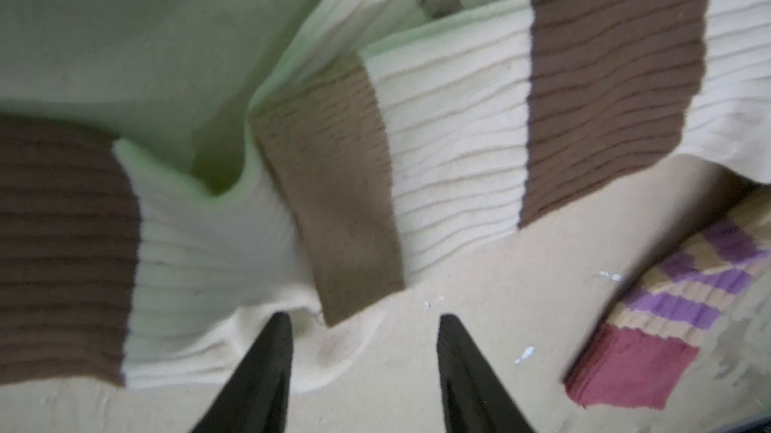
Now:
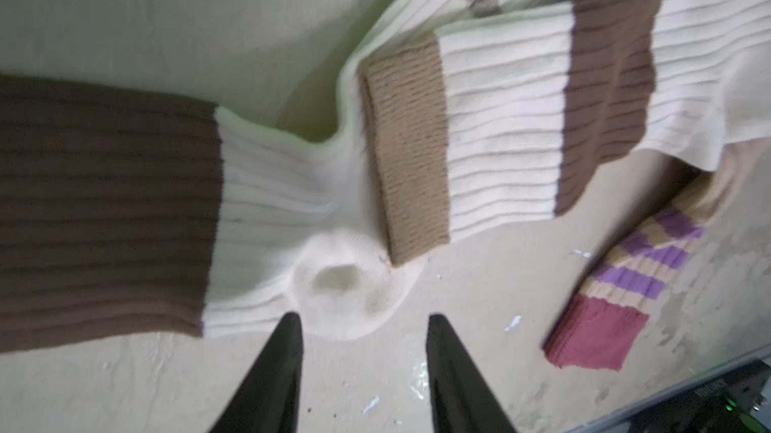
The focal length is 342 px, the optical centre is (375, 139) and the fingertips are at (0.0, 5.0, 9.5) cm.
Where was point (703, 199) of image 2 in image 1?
[770, 214]
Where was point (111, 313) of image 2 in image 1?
[24, 358]
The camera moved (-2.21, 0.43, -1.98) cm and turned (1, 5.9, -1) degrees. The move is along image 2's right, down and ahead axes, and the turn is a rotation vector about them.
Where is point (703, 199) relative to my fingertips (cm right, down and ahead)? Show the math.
Match in image 1: (770, 214)
Lens distortion: small
Without the rotation = (770, 214) rotated by (-1, -5.9, 1) degrees = (696, 218)
Shift in y = 218 - 199 = 19 px
Pixels from centre = 218 - 139 = 79 px
Depth = (focal length * move down - pixels from centre * move ahead) / shift = (342 * 0.43 - 79 * (-1.98)) / 19 = (147.06 - (-156.42)) / 19 = 303.48 / 19 = 16.0 cm
Right of the camera ~ 15.4 cm
Down from the camera ~ 2.6 cm
Offset = (right, down, depth) - fingertips = (15.4, 2.6, 16.0) - (0.0, 5.0, 9.5) = (15.4, -2.4, 6.5) cm
Would closing now pinch that exact spot? no
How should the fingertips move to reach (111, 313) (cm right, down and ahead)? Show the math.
Match in image 1: (24, 358)
Lens distortion: small
Without the rotation = (24, 358) rotated by (-1, -5.9, 1) degrees = (-67, 388)
Shift in x = -67 - 111 = -178 px
Pixels from centre = -67 - 375 = -442 px
Depth = (focal length * move right - pixels from centre * move ahead) / shift = (342 * (-2.21) - (-442) * (-1.98)) / (-178) = (-755.82 - 875.16) / (-178) = -1630.98 / (-178) = 9.2 cm
Right of the camera ~ -7.1 cm
Down from the camera ~ 4.4 cm
Offset = (right, down, depth) - fingertips = (-7.1, 4.4, 9.2) - (0.0, 5.0, 9.5) = (-7.1, -0.6, -0.3) cm
Would closing now pinch that exact spot? no
